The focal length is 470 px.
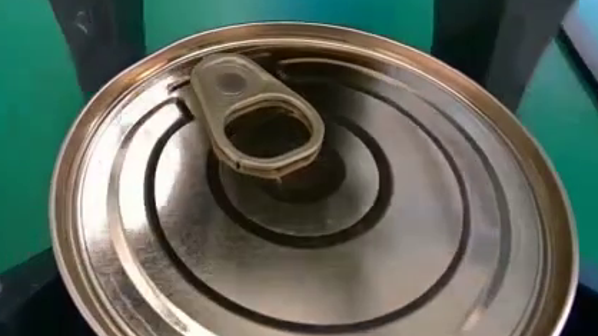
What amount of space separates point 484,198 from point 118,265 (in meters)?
0.06

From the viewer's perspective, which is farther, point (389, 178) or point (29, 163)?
point (29, 163)

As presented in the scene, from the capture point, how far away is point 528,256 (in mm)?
79

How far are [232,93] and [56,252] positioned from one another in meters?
0.04

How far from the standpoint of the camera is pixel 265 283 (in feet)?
0.24

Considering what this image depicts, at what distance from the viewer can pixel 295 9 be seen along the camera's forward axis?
193mm

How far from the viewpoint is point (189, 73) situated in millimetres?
95

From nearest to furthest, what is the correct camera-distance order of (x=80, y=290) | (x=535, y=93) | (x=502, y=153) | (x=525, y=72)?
1. (x=80, y=290)
2. (x=502, y=153)
3. (x=525, y=72)
4. (x=535, y=93)

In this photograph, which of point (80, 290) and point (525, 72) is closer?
point (80, 290)

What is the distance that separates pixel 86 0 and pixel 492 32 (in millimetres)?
99

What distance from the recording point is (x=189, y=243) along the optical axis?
7.5 centimetres

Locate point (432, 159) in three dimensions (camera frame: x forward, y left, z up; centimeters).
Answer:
(8.9, -2.5, 0.2)

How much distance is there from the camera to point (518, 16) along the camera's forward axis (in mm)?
117

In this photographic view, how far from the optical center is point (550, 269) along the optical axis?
0.08 meters

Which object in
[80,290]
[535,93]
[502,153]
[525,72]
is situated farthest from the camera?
[535,93]

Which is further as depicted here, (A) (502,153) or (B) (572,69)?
(B) (572,69)

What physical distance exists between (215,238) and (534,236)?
0.174 feet

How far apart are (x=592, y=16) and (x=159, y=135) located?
19.2 cm

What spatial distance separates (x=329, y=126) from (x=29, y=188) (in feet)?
0.33

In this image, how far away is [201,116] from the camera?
8.9 cm

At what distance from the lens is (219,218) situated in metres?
0.08

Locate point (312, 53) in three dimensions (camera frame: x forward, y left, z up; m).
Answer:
(0.102, -0.003, 0.025)

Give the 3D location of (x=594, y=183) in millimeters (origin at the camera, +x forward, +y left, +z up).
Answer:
(148, -89, -5)
